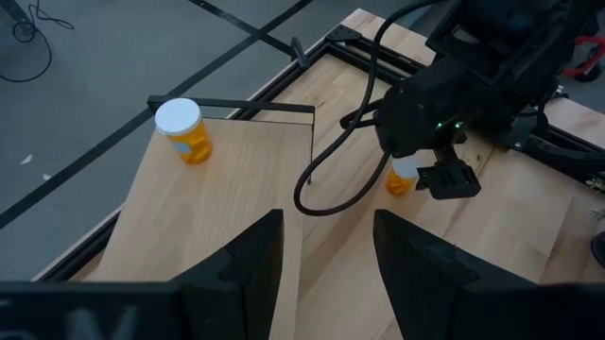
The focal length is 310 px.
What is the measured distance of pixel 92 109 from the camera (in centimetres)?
170.8

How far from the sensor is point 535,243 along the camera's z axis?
1.503 ft

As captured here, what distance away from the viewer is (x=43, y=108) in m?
1.708

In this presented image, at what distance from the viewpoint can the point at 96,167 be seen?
4.939ft

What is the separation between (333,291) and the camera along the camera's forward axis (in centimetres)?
42.5

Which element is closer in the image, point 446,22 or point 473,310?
point 473,310

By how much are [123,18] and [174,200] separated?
2.431 meters

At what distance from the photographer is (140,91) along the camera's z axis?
1.782 metres

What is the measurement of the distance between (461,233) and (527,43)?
308mm

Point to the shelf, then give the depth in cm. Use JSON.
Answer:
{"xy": [227, 189], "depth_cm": 33.9}

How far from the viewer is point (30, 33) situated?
2.021 metres

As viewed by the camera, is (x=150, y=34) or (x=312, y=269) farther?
(x=150, y=34)

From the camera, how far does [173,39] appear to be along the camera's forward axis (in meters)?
2.040

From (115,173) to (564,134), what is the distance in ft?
5.538

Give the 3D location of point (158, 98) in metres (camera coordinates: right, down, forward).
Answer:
(-0.174, -0.088, 0.363)

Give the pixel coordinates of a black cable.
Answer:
[299, 188]

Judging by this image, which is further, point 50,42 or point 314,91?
point 50,42

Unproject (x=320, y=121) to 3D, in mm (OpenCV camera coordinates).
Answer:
(31, -97, 579)

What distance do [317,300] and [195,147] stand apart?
259 mm
